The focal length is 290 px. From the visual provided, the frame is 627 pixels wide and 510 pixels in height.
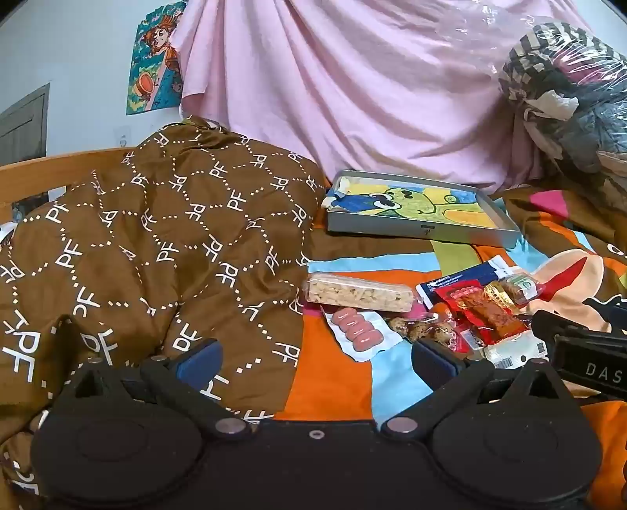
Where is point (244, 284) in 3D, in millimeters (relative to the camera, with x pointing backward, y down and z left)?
(-336, 15, 85)

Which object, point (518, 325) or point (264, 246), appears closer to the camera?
point (518, 325)

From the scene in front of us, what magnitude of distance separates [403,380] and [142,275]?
28.5 centimetres

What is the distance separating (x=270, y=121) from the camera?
2.002ft

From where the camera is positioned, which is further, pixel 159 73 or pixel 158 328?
pixel 159 73

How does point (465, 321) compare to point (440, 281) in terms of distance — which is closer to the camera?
point (465, 321)

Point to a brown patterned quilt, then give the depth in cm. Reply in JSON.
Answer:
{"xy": [156, 243], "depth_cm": 32.5}

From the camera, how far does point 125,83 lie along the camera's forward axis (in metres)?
0.617

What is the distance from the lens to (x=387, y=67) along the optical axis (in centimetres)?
57.2

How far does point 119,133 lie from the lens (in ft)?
2.227

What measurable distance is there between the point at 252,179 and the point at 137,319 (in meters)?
0.306

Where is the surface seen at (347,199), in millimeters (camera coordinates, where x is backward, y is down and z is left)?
(-592, -148, -61)

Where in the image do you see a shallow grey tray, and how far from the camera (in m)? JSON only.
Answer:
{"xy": [421, 232], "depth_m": 0.455}

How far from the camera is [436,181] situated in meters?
0.633

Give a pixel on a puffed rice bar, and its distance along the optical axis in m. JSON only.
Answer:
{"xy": [359, 292], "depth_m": 0.337}

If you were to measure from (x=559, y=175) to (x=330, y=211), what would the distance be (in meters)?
0.690

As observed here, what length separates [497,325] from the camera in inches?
10.99

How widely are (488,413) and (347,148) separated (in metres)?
0.659

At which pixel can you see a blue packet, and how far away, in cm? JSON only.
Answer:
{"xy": [466, 277], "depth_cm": 38.9}

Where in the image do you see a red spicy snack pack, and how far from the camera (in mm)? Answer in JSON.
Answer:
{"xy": [484, 310], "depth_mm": 302}

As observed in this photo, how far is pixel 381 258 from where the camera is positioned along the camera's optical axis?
0.438 metres

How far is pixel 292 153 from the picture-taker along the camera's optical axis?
51.4cm

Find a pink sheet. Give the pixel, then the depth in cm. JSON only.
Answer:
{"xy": [353, 86], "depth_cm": 59.3}
